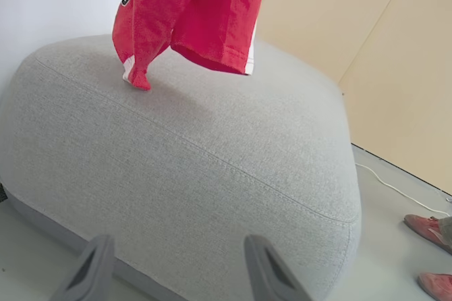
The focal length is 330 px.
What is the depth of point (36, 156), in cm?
49.1
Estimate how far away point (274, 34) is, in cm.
181.5
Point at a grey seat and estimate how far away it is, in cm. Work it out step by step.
Location: (187, 160)
Edges: (24, 60), (353, 253)
Size in the image = √((353 − 24)² + (253 − 60)²) = 381 px
Actual size ≈ 53.0 cm
Depth = focal length × actual size ÷ size in the image = 330 × 53.0 ÷ 381 = 45.9 cm
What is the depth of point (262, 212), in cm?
41.3
